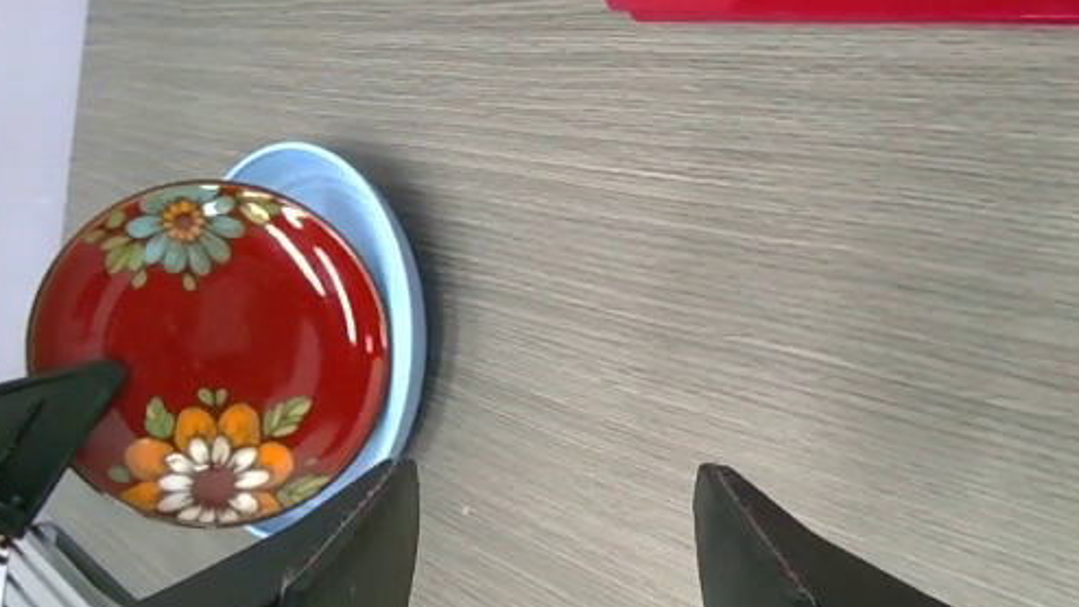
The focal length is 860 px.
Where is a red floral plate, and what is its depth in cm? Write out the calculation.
Location: (239, 311)
Endpoints: (140, 196), (287, 510)
Size in the image = sqrt((287 - 140)**2 + (510 - 196)**2) = 347 px
Physical size ~ 15.5 cm
Distance = focal length * physical size / size in the image = 860 * 15.5 / 347 = 38.4 cm
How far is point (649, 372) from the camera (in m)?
0.32
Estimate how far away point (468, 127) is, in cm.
37.7
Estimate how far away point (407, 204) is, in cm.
40.3
